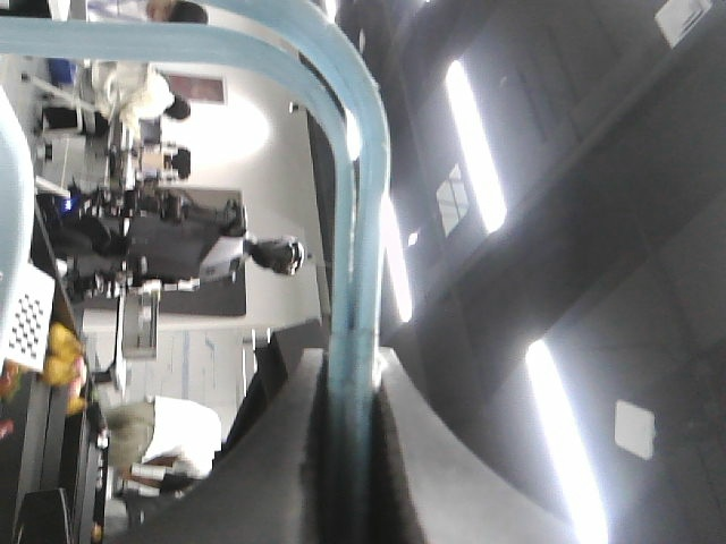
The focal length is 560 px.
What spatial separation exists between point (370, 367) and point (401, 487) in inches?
1.37

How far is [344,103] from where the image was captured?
9.6 centimetres

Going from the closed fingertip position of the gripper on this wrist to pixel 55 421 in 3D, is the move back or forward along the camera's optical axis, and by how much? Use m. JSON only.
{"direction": "forward", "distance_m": 1.571}

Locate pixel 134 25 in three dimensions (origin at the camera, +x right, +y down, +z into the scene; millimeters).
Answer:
(-41, -42, 107)

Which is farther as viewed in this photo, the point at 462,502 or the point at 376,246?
the point at 376,246

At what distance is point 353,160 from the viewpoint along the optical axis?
98 millimetres

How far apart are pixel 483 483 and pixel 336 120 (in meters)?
0.062

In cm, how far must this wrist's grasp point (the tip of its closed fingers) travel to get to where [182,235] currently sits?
231.9

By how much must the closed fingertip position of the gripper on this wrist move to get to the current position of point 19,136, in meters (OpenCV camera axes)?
(-0.115, -0.069, 0.076)

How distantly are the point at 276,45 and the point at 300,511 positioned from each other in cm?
8.5

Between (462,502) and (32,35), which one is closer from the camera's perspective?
(462,502)

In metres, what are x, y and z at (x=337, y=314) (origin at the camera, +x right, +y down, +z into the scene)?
(-0.002, 0.012, 0.102)

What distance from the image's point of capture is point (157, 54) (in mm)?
112

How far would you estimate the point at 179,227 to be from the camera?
238.5cm

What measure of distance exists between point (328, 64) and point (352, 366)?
5.4cm

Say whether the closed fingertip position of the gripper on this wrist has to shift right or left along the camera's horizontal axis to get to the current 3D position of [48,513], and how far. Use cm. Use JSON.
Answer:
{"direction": "left", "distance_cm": 20.2}

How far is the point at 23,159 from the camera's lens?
204mm

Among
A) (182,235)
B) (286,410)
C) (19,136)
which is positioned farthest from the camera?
(182,235)

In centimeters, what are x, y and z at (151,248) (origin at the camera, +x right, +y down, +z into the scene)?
(-82.9, 0.2, 233.8)

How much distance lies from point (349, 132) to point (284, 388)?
0.045 metres

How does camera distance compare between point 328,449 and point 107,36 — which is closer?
point 328,449

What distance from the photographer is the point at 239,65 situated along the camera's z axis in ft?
0.363

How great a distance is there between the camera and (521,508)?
0.195ft

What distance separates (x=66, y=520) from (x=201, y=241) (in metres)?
1.964

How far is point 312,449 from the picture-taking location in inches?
3.02

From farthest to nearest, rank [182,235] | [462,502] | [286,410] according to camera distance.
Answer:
1. [182,235]
2. [286,410]
3. [462,502]

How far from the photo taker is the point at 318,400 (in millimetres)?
90
